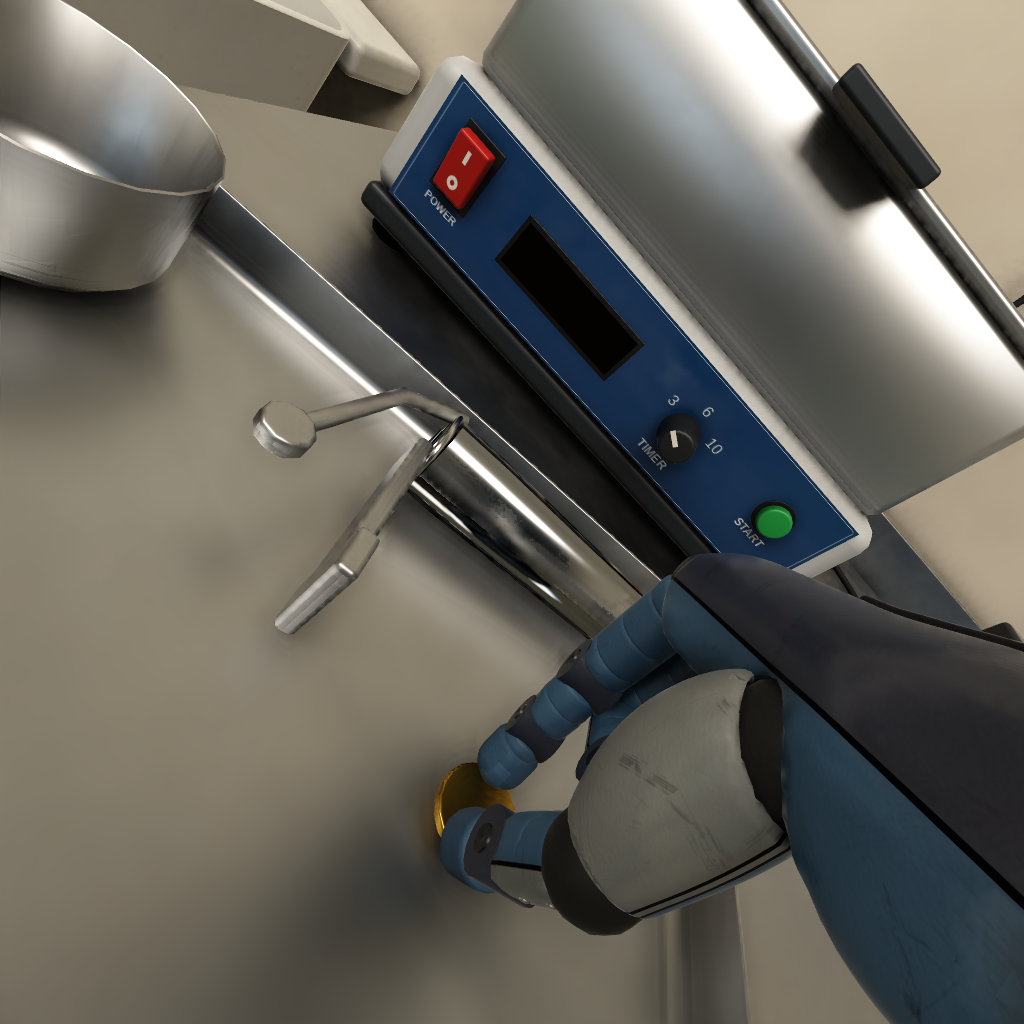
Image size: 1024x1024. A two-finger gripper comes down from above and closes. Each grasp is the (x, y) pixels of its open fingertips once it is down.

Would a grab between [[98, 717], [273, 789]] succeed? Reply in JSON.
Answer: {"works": false, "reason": "misses"}

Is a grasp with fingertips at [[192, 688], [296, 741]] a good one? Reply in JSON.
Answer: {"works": false, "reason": "misses"}

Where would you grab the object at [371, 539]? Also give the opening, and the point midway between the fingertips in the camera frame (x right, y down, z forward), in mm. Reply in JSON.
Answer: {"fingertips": [[258, 575], [349, 629]], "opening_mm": 26, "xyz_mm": [-51, 23, 138]}

